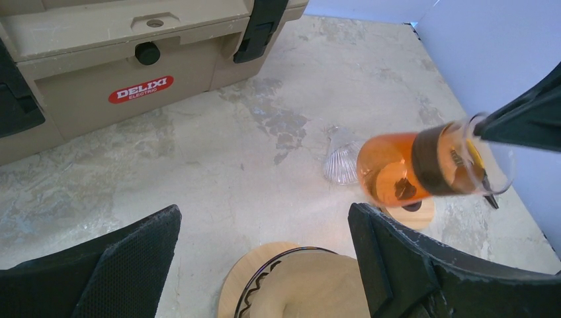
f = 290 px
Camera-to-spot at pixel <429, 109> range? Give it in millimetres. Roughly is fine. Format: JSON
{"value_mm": 671}

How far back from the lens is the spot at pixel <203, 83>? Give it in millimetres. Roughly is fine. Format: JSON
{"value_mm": 412}

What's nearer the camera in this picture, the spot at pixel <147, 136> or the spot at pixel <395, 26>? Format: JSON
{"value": "spot at pixel <147, 136>"}

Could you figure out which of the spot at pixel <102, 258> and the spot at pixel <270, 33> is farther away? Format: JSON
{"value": "spot at pixel <270, 33>"}

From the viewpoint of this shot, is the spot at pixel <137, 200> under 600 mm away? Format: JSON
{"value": true}

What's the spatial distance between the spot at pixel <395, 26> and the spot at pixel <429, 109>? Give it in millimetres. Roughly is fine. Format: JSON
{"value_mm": 279}

